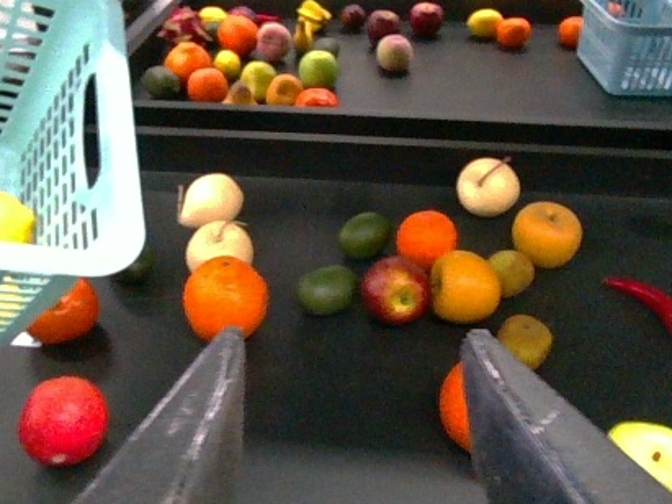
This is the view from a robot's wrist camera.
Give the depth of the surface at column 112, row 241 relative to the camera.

Approximately 39.1 centimetres.

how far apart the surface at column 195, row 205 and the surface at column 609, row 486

I'd say 87.0 centimetres.

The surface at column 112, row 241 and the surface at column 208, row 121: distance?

Looks like 78.4 centimetres.

